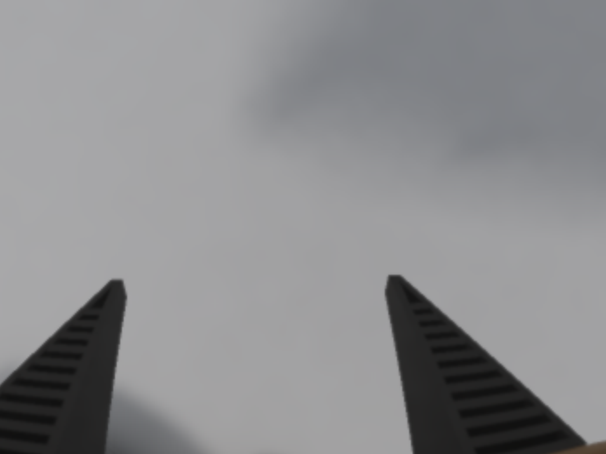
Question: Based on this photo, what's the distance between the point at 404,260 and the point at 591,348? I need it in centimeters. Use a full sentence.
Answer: The Euclidean distance from the point at 404,260 to the point at 591,348 measures 8.3 centimeters.

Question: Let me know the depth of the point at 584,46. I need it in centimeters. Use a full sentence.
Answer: From where the picture was taken, the point at 584,46 is about 11.3 centimeters away.

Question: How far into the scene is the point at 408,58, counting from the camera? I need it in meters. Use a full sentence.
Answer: The distance between the lens and the point at 408,58 is 0.122 meters.

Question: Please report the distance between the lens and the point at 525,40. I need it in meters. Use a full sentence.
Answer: From the lens, the point at 525,40 is about 0.115 meters away.

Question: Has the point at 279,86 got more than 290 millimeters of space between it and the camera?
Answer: No.

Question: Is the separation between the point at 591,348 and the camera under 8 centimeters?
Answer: No.

